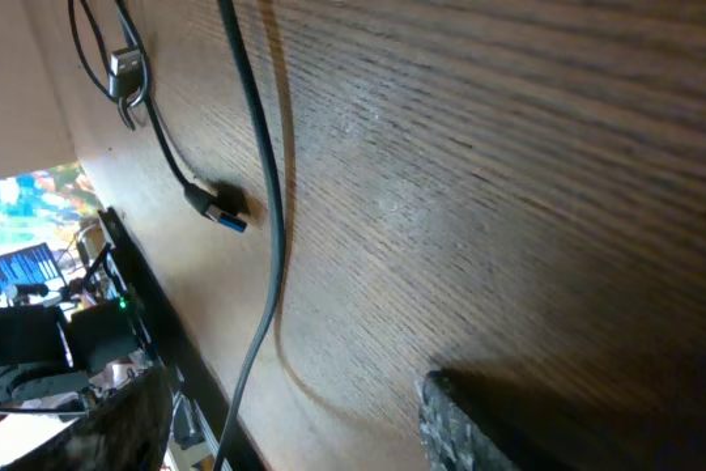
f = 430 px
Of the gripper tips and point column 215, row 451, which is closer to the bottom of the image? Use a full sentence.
Point column 215, row 451 is closer to the bottom edge than the gripper tips.
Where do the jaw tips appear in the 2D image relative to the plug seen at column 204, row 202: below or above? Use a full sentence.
The jaw tips appear below the plug seen at column 204, row 202 in the 2D image.
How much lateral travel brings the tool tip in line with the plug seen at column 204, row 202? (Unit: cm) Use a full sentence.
Measured sideways from the fingers, the position of the plug seen at column 204, row 202 is 3.9 centimeters left.
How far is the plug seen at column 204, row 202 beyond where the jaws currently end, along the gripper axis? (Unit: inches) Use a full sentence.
For the fingertips to be even with the plug seen at column 204, row 202, the arm must advance 3.5 inches.
